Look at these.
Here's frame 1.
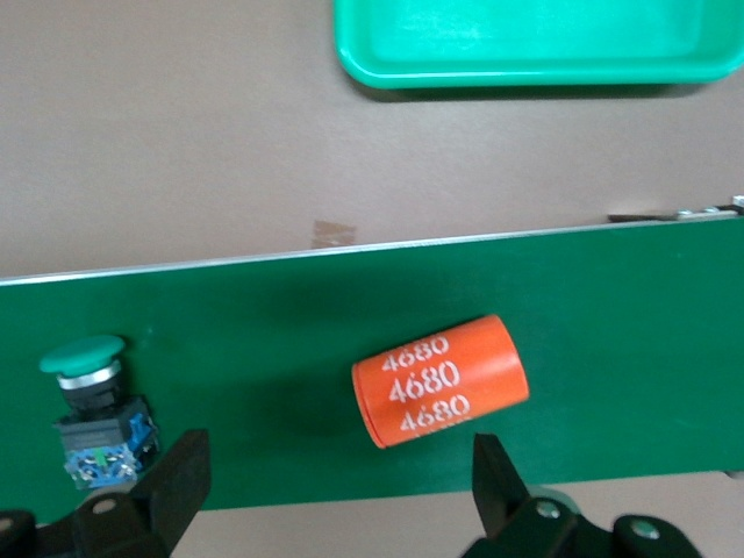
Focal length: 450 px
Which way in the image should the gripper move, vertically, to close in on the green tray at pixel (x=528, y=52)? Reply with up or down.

Up.

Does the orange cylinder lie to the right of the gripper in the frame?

Yes.

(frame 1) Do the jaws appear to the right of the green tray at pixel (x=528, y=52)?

No.

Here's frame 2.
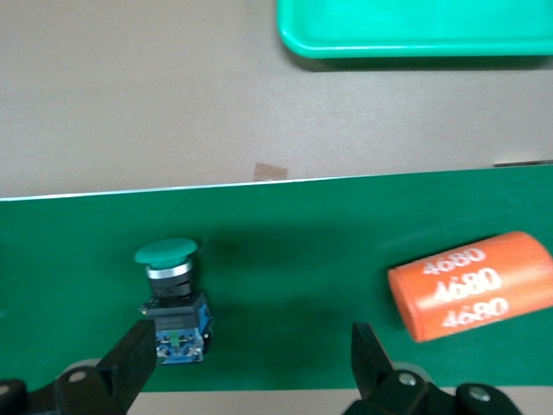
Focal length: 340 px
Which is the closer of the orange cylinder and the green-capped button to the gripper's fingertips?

The green-capped button.

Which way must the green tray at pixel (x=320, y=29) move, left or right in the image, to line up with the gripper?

Left.

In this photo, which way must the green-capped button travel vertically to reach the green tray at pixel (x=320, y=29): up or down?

Up.

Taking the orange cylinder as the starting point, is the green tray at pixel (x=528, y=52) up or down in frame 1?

Up.

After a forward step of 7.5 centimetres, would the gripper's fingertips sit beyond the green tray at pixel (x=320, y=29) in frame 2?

No.

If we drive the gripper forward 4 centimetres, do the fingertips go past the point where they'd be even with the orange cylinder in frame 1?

No.

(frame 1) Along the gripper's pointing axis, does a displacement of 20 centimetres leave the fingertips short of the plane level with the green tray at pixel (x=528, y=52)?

No.

